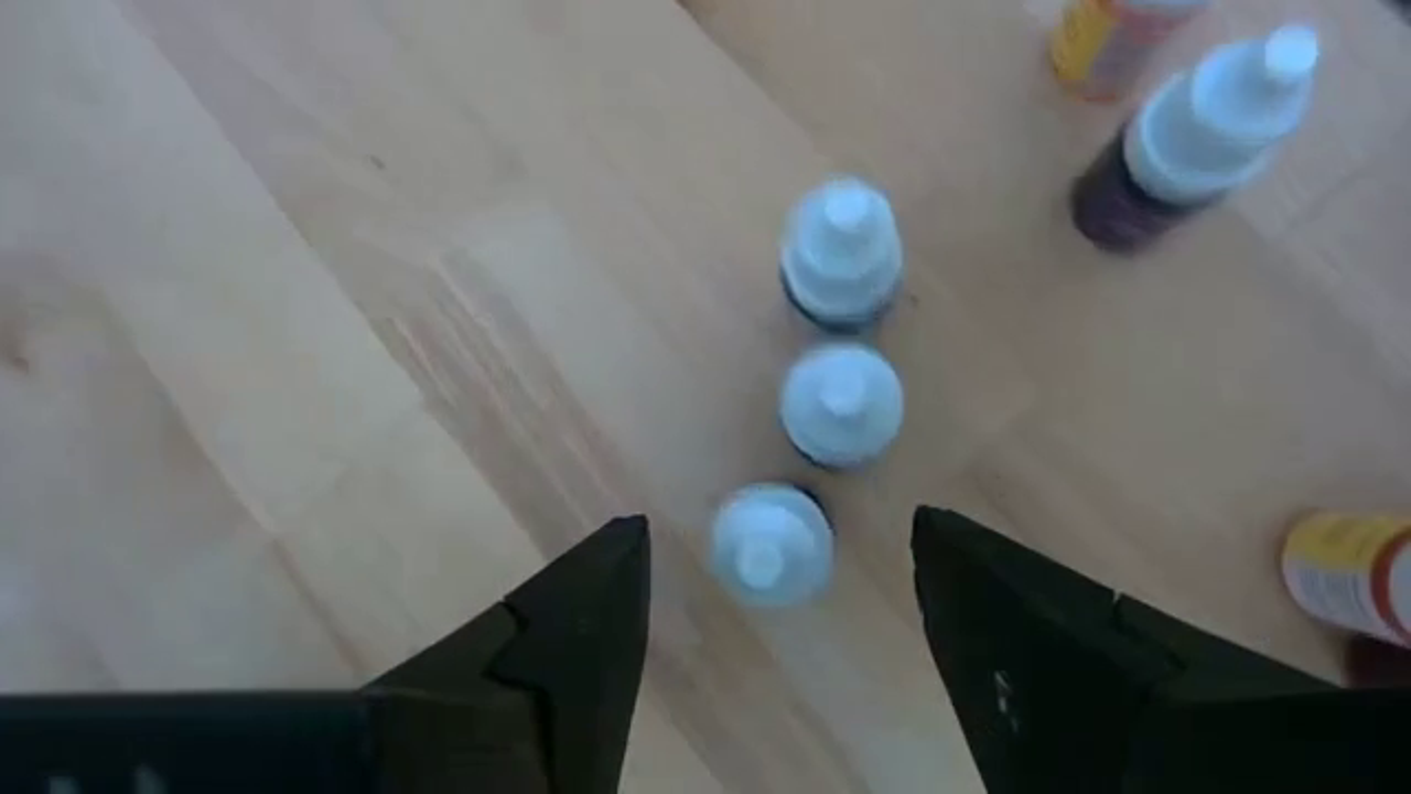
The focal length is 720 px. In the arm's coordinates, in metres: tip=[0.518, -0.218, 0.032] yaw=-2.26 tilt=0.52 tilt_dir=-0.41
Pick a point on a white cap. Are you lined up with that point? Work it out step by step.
White cap: pixel (841, 395)
Spot straight below the gripper: (777, 529)
Error right in the image ≈ 0.010 m
Error up in the image ≈ 0.017 m
Image right, in the arm's axes = (cos(yaw), sin(yaw)) = (cos(-2.26), sin(-2.26)) = (-0.636, -0.772)
Image up, in the arm's axes = (-sin(yaw), cos(yaw)) = (0.772, -0.636)
Move = error right * image right + error up * image up = 0.010 * (-0.636, -0.772) + 0.017 * (0.772, -0.636) = (0.007, -0.019) m
New position = tip + move = (0.518, -0.218) + (0.007, -0.019) = (0.525, -0.237) m
Length of the move = sqrt(0.007^2 + (-0.019)^2) = 0.02025 m
Lined up (within 0.02 m)? 0.02025 >= 0.02, so no
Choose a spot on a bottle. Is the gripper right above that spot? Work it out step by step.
Bottle: pixel (1198, 144)
Spot straight below the gripper: (777, 529)
Error right in the image ≈ 0.059 m
Error up in the image ≈ 0.051 m
Image right, in the arm's axes = (cos(yaw), sin(yaw)) = (cos(-2.26), sin(-2.26)) = (-0.636, -0.772)
Image up, in the arm's axes = (-sin(yaw), cos(yaw)) = (0.772, -0.636)
Move = error right * image right + error up * image up = 0.059 * (-0.636, -0.772) + 0.051 * (0.772, -0.636) = (0.002, -0.078) m
New position = tip + move = (0.518, -0.218) + (0.002, -0.078) = (0.520, -0.296) m
Length of the move = sqrt(0.002^2 + (-0.078)^2) = 0.078 m
Lined up (within 0.02 m)? 0.078 >= 0.02, so no
